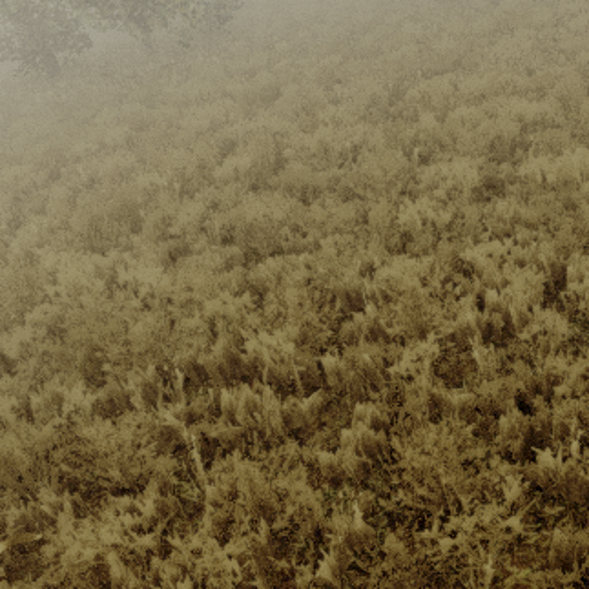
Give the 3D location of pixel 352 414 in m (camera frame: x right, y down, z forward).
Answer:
(0.48, 0.89, 4.76)

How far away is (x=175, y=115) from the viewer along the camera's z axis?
1189 centimetres

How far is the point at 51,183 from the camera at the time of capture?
436 inches

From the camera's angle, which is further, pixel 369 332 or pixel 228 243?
pixel 228 243

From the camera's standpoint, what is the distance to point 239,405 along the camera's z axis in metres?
4.68

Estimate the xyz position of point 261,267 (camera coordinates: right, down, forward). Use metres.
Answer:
(-0.33, -0.34, 6.48)

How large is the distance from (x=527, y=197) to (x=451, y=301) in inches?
77.5

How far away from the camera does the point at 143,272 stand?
6.15 meters

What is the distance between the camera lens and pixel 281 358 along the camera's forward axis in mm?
5047

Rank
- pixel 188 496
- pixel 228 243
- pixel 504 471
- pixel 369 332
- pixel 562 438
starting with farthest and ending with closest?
pixel 228 243, pixel 369 332, pixel 188 496, pixel 562 438, pixel 504 471

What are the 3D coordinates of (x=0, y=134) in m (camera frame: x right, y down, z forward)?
(-6.79, -3.85, 13.98)

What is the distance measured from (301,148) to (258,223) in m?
2.68

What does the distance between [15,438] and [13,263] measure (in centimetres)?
318

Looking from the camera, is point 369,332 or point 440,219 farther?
point 440,219

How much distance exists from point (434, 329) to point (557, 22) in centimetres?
1062

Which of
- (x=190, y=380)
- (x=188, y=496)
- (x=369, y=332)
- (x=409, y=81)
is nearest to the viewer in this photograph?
(x=188, y=496)

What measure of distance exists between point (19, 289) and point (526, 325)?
5.73 metres

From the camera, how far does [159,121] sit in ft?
38.7

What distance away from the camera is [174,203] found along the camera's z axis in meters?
7.69

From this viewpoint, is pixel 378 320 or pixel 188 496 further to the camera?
pixel 378 320

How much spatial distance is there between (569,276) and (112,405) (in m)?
4.12

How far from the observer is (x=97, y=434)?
453cm

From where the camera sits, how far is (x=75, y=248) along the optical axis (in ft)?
25.6
